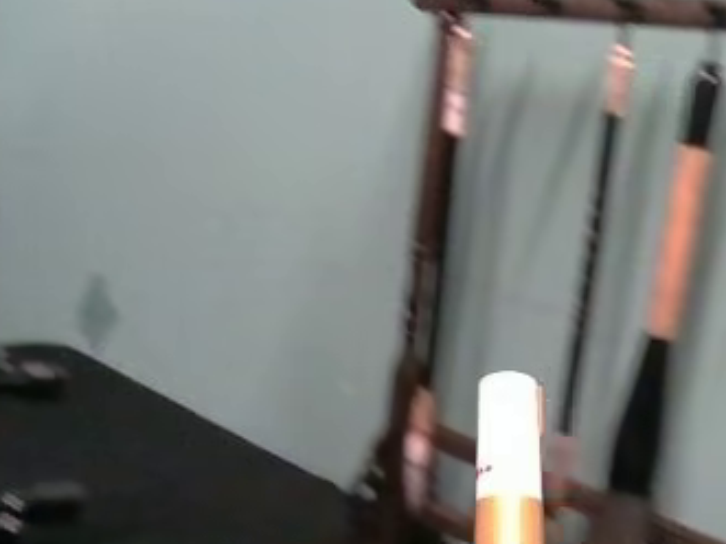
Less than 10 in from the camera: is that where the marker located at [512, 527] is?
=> Yes.
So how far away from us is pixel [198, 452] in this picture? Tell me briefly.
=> 25.9 in or so.
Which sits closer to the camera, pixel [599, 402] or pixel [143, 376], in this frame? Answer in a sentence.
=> It's pixel [599, 402].
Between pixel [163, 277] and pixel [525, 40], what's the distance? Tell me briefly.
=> About 15.8 in, straight-line.
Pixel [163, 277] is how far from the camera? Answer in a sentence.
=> I'd estimate 29.7 in.
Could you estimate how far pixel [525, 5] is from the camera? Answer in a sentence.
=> It's roughly 15.6 in from the lens.
